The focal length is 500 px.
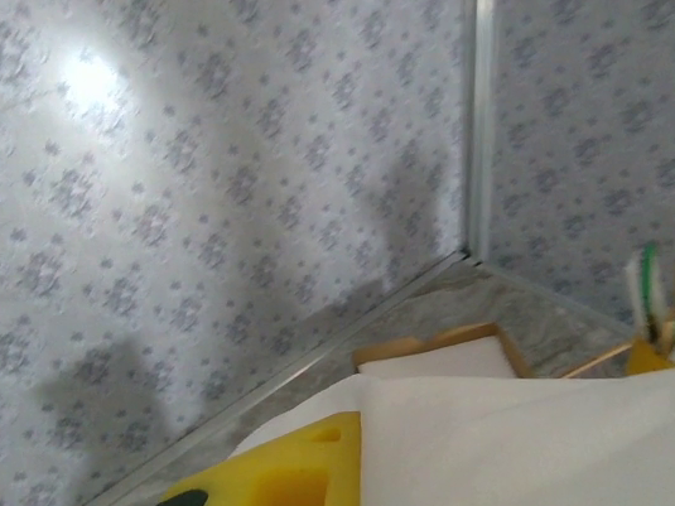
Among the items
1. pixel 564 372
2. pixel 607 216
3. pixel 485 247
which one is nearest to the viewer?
pixel 564 372

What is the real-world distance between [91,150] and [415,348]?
46.8cm

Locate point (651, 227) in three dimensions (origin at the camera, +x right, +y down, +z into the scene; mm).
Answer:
(451, -36, 689)

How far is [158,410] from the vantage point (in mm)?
645

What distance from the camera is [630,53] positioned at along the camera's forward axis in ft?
2.008

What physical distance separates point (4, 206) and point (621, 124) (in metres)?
0.730

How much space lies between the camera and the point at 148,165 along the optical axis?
20.59 inches

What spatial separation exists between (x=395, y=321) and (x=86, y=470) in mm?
470

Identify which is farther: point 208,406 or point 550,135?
point 550,135

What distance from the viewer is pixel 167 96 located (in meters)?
0.508

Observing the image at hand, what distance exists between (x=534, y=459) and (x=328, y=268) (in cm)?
70.1

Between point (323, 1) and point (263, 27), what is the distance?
0.289ft

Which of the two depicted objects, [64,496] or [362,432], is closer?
[362,432]

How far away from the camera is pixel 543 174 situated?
0.790m

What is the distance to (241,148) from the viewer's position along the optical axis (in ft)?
1.916

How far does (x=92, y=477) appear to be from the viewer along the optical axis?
2.024ft

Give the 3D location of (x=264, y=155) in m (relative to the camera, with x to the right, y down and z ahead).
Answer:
(-0.089, -0.118, 0.608)

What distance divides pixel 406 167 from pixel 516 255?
0.965ft

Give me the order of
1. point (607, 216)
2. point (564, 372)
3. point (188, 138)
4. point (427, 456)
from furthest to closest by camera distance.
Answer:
point (607, 216), point (564, 372), point (188, 138), point (427, 456)

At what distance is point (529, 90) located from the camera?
74.3cm

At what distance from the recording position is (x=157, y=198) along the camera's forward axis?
542 millimetres

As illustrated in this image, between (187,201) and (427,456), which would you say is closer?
(427,456)

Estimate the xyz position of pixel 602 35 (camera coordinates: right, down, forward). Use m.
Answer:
(0.345, -0.283, 0.628)
